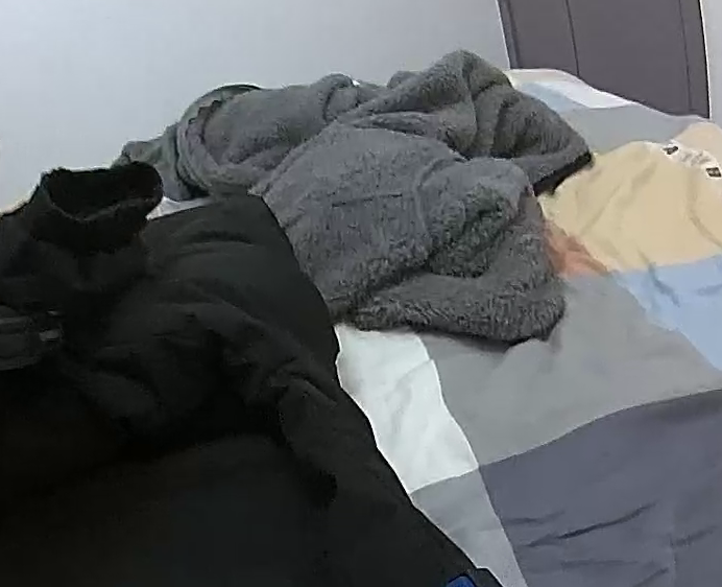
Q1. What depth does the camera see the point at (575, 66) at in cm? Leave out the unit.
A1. 167.3

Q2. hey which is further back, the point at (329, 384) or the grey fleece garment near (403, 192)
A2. grey fleece garment near (403, 192)

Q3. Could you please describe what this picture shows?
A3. A fuzzy grey garment and a black padded item lie on a bed with a colour-blocked cover, beside a pale wall.

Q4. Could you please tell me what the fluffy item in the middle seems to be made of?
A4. It seems to be made of a soft fleece fabric.

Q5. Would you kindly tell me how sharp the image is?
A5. Slightly soft and grainy

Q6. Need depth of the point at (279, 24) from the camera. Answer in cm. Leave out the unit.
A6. 176.4

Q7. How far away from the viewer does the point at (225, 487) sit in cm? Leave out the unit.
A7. 28.1

